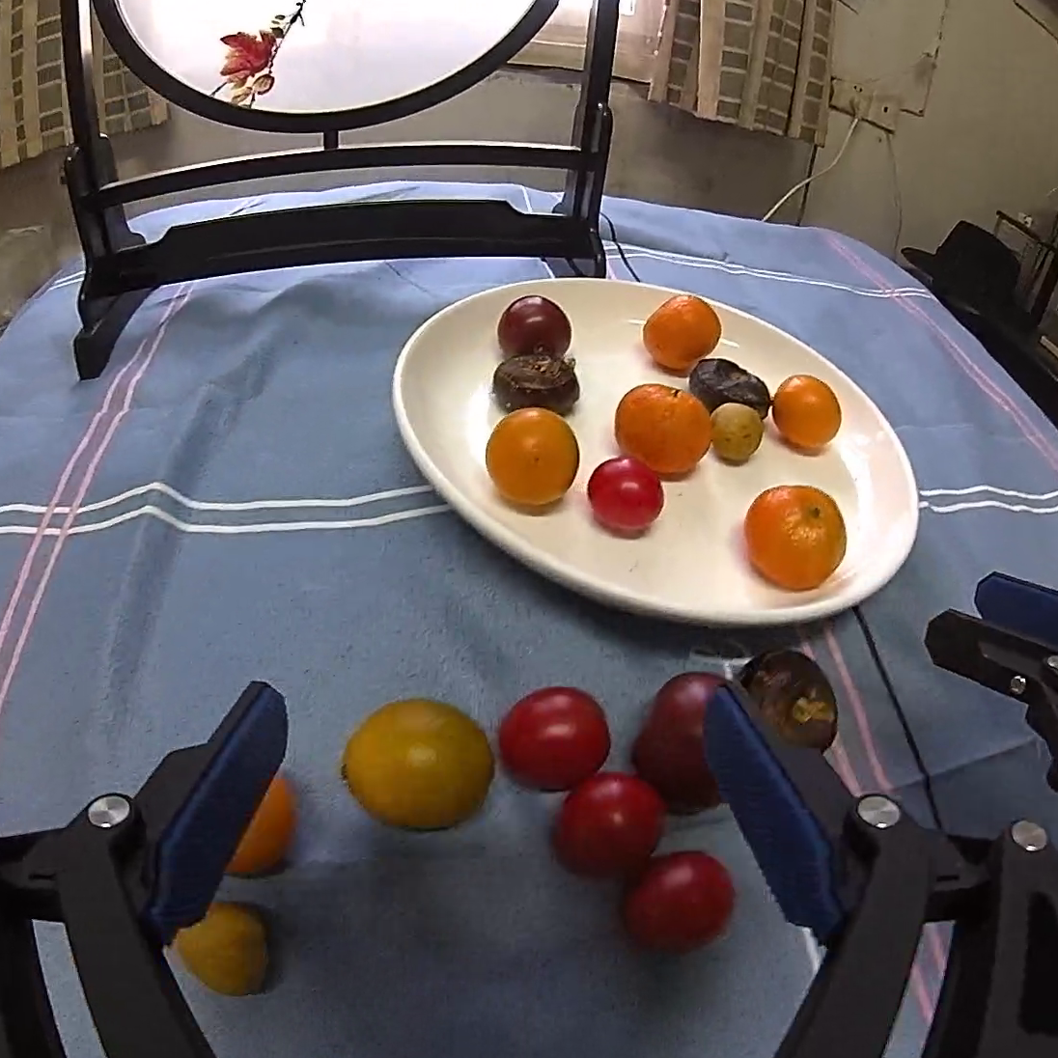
further back: the red tomato or the white plate	the white plate
proximity winner the yellow lemon vs the small yellow-green fruit	the yellow lemon
the red tomato physical width	3.1 centimeters
estimated depth of the black stand	35.1 centimeters
